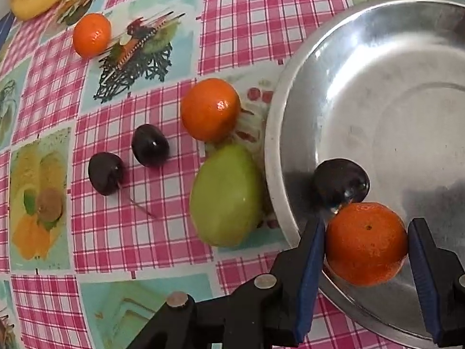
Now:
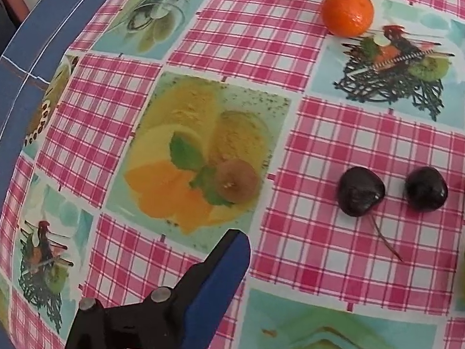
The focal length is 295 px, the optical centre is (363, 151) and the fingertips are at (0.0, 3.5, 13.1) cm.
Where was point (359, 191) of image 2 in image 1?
[98, 172]
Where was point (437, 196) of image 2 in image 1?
[151, 148]
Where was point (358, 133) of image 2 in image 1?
[109, 126]
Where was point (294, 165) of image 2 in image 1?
[78, 175]
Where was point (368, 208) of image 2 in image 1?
[112, 183]
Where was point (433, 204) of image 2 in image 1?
[158, 156]
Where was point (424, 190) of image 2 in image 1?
[140, 148]
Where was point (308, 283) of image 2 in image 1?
[103, 263]
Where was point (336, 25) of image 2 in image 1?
[83, 51]
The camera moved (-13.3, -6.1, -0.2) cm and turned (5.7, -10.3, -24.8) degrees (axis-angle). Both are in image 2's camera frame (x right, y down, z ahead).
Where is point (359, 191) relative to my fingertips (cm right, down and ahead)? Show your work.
Match in image 1: (98, 172)
Lens distortion: too large to triangulate
Estimated depth ≈ 15.9 cm
Right of the camera = (x - centre x) * depth / focal length = (359 - 363) * 15.9 / 295 = -0.2 cm
Down from the camera = (y - centre y) * depth / focal length = (191 - 151) * 15.9 / 295 = 2.2 cm
Offset = (right, down, depth) - fingertips = (-0.2, 2.2, 15.9) - (0.0, 3.5, 13.1) = (-0.2, -1.3, 2.8) cm
Between the fingers? no
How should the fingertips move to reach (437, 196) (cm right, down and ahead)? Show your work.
Match in image 1: (151, 148)
Lens distortion: too large to triangulate
Estimated depth ≈ 16.3 cm
Right of the camera ≈ 4.2 cm
Down from the camera ≈ 2.6 cm
Offset = (right, down, depth) - fingertips = (4.2, 2.6, 16.3) - (0.0, 3.5, 13.1) = (4.2, -0.9, 3.2) cm
Between the fingers? no
